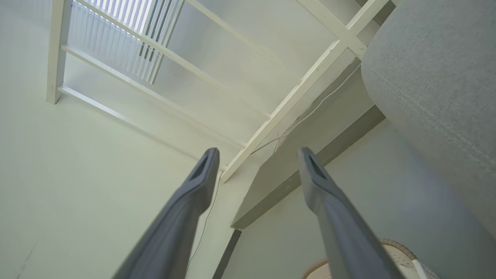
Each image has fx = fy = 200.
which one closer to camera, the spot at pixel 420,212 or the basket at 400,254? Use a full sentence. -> From the camera's viewpoint, the closer of the spot at pixel 420,212 and the basket at 400,254 is the basket at 400,254.
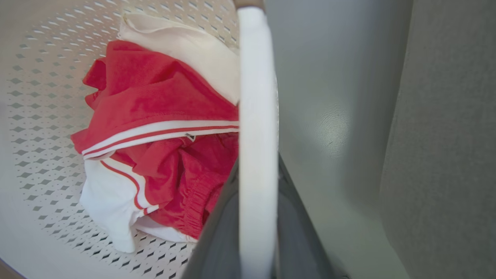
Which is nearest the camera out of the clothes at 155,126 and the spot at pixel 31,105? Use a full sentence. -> Measured from the camera, the closer of the clothes at 155,126 and the spot at pixel 31,105 is the clothes at 155,126.
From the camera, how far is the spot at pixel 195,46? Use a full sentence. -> From the viewpoint of this photo, the spot at pixel 195,46 is 6.3 inches away.
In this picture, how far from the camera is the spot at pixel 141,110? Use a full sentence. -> The range from the camera to the spot at pixel 141,110 is 5.2 inches.
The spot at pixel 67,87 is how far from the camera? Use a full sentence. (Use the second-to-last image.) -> The z-distance from the camera to the spot at pixel 67,87 is 33.1 inches.
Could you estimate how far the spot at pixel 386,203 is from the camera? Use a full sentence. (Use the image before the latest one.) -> Seen from the camera, the spot at pixel 386,203 lies at a depth of 20.3 inches.
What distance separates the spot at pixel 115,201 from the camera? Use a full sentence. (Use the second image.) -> The spot at pixel 115,201 is at a depth of 6.7 inches.
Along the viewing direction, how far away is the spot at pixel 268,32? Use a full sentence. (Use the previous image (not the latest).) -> Seen from the camera, the spot at pixel 268,32 lies at a depth of 33.7 inches.
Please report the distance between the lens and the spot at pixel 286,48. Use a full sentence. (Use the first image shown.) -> The range from the camera to the spot at pixel 286,48 is 35.1 inches.
